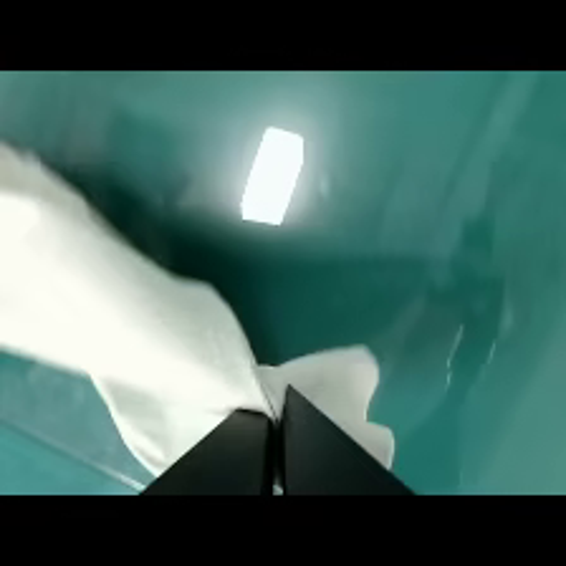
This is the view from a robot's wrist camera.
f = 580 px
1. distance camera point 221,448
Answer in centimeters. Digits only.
12.2
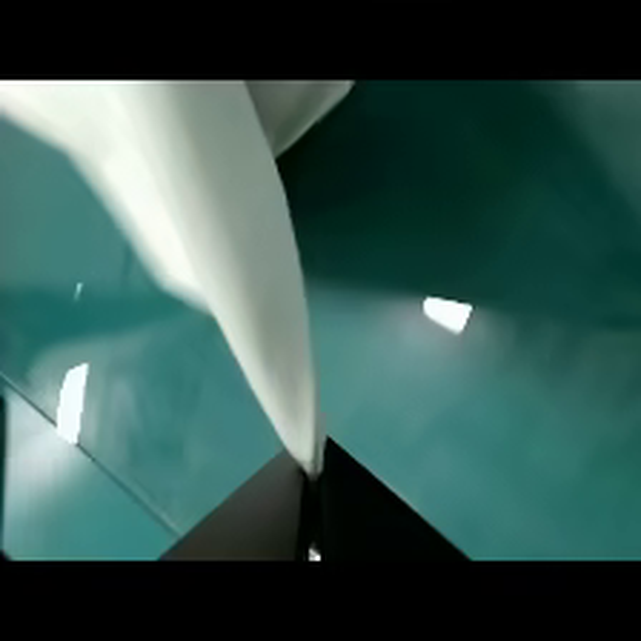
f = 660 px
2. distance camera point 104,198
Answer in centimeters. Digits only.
37.3
